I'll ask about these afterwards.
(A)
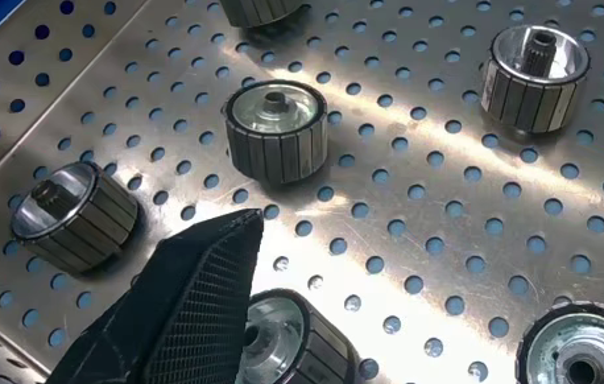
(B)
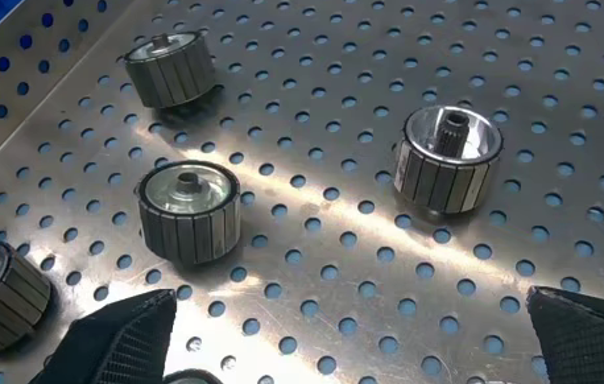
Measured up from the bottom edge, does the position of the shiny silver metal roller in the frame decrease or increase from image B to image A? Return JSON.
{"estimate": "increase"}
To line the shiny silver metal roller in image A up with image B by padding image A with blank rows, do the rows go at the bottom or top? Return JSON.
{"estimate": "top"}
